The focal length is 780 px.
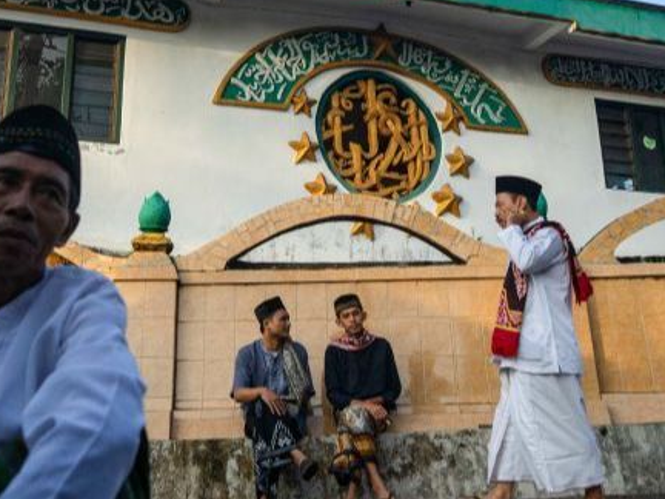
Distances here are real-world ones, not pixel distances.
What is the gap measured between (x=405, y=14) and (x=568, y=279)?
5209mm

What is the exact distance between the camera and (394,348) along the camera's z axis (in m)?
5.55

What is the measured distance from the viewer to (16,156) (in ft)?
5.51

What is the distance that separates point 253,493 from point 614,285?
3023 millimetres

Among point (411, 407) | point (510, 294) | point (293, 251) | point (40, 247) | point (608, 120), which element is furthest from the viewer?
point (608, 120)

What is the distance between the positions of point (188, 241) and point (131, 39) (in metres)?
2.20

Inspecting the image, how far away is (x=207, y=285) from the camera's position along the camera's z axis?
5.50 meters

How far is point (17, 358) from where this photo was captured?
4.86ft

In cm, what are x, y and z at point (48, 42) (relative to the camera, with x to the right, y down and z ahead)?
(-285, -208, 773)

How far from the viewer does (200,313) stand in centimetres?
544

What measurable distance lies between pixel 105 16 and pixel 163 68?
787 mm

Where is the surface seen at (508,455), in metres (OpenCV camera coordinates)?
(0.88, 1.03, 4.00)

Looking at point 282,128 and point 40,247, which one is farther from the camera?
point 282,128

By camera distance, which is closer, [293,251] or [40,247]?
[40,247]

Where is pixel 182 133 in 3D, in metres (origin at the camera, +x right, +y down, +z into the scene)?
(-1.52, -1.17, 7.84)

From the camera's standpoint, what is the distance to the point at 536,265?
13.8 ft

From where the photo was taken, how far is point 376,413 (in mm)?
4955

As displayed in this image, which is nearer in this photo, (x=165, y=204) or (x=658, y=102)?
(x=165, y=204)

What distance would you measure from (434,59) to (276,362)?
5040 mm

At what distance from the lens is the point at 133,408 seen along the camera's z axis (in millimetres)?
1322

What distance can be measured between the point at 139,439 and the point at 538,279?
3260mm

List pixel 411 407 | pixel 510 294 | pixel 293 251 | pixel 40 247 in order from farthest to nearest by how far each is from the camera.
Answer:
pixel 293 251, pixel 411 407, pixel 510 294, pixel 40 247

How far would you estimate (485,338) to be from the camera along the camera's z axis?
5.62 meters
